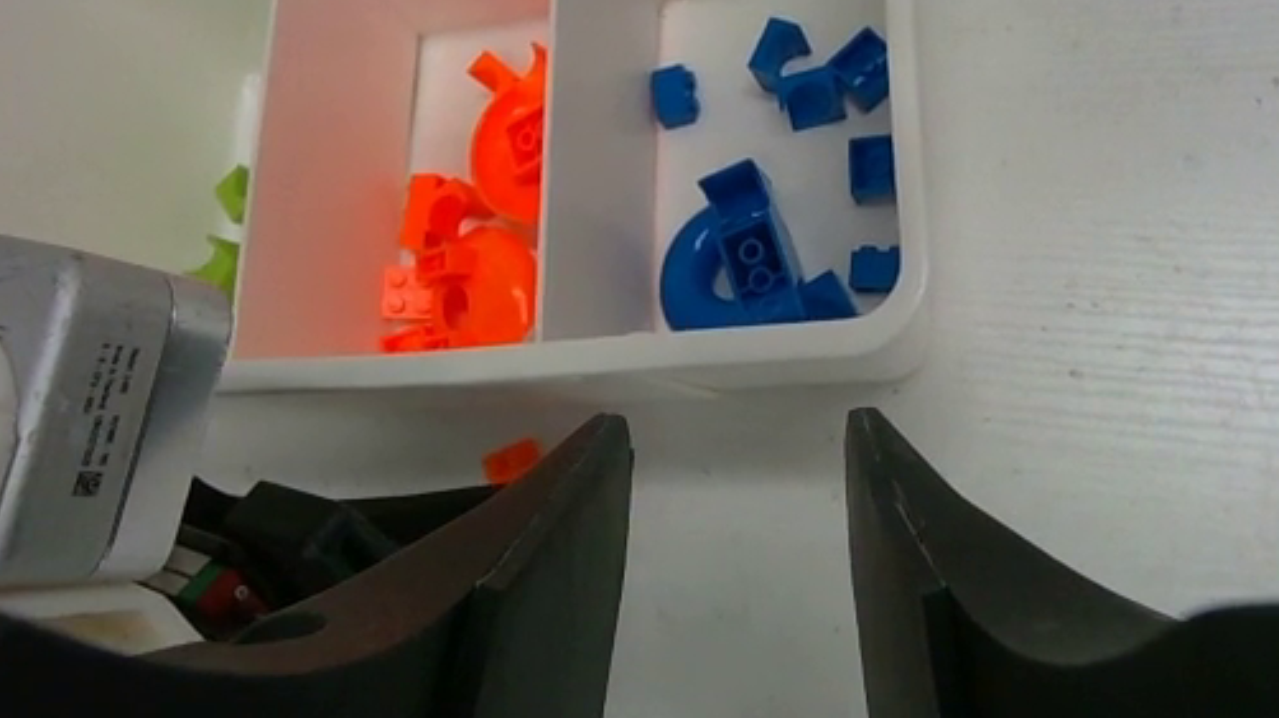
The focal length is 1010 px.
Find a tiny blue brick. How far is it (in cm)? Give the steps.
Pixel: (872, 161)
Edge pixels: (872, 136), (872, 202)
Size in pixels = 202 − 136 = 66 px
Real size ≈ 1.8 cm
Distance = focal length × real size ÷ size in pixels = 1010 × 1.8 ÷ 66 = 27.5 cm
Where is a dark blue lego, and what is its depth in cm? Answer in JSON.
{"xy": [859, 64], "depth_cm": 27.5}
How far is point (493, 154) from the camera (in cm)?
29.1
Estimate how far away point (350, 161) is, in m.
0.292
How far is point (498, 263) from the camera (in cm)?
27.7
